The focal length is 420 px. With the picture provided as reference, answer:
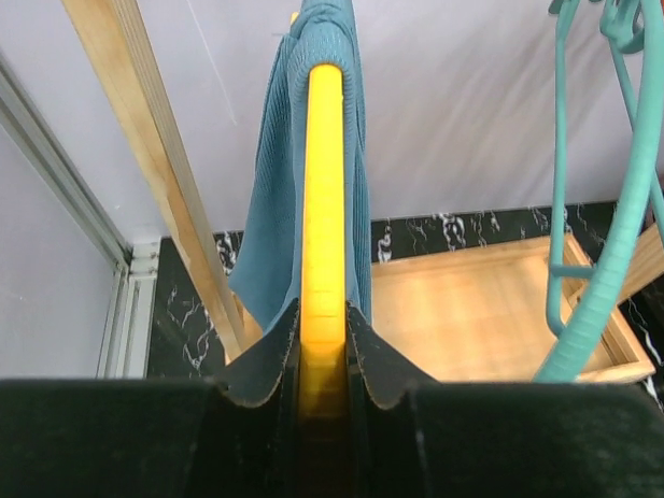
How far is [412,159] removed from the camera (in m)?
0.64

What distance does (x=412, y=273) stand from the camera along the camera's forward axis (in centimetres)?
67.0

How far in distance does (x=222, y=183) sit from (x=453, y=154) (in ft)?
1.16

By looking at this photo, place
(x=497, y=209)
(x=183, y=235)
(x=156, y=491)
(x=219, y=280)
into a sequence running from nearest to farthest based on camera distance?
(x=156, y=491) < (x=183, y=235) < (x=219, y=280) < (x=497, y=209)

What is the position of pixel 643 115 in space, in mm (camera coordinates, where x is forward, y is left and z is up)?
(179, -134, 58)

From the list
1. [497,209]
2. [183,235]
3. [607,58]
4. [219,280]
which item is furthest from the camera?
[497,209]

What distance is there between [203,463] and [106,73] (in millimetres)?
190

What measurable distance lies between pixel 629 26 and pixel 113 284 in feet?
2.32

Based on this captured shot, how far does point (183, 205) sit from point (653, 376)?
0.70 metres

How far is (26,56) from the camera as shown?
1.448 feet

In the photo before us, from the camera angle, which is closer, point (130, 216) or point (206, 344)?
point (206, 344)

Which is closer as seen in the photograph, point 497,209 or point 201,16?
point 201,16

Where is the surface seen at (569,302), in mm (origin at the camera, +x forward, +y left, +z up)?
(657, -377, -85)

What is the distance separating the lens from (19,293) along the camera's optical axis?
45.4 cm

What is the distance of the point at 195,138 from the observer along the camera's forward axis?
55.5 centimetres

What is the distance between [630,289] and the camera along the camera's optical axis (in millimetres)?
551

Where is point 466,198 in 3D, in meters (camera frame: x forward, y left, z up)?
(0.740, -0.237, 0.089)

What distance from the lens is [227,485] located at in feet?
0.17

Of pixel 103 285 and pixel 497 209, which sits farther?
pixel 497 209

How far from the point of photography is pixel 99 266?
648mm

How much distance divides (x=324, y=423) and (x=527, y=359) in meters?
0.60

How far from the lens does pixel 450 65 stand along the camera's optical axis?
1.674ft

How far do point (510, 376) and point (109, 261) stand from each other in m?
0.65
